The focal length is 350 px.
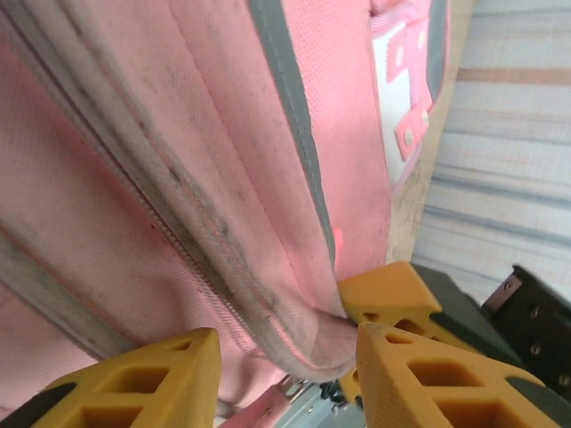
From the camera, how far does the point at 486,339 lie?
0.127 meters

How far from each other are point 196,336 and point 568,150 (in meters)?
0.787

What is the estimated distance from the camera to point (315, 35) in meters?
0.131

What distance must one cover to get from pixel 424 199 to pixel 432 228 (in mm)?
101

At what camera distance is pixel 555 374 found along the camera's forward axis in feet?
0.428

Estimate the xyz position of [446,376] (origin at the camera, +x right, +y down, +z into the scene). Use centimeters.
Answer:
(3.4, 3.4, 7.1)

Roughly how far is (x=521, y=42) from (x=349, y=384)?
78.5cm

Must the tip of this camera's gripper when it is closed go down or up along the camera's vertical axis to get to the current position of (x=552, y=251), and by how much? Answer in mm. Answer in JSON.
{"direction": "down", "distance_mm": 42}

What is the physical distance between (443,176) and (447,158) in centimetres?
4.1

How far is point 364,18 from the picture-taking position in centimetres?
15.2

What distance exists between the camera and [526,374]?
6.2cm

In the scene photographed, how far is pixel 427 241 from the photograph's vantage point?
77.9cm

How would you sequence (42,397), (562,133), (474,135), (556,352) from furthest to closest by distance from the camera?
(474,135) > (562,133) > (556,352) > (42,397)

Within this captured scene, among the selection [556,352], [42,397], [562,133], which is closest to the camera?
[42,397]

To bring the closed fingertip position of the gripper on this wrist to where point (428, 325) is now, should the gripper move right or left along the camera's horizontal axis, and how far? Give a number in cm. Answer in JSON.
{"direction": "right", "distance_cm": 5.6}

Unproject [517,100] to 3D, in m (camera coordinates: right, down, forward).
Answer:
(0.460, -0.218, 0.672)

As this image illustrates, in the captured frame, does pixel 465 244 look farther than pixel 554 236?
Yes

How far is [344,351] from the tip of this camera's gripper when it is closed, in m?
0.049

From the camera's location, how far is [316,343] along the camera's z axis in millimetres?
129

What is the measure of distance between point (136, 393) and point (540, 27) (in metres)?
0.865

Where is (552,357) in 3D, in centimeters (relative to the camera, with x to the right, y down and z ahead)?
(10.6, 5.7, 13.4)

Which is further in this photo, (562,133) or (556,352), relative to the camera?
(562,133)

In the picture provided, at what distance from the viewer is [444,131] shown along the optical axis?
74.8 cm

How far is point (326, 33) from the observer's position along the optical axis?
0.134 metres

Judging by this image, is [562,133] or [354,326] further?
[562,133]

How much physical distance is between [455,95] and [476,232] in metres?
0.292

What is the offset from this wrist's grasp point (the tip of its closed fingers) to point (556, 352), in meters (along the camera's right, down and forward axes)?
(0.106, 0.021, 0.040)
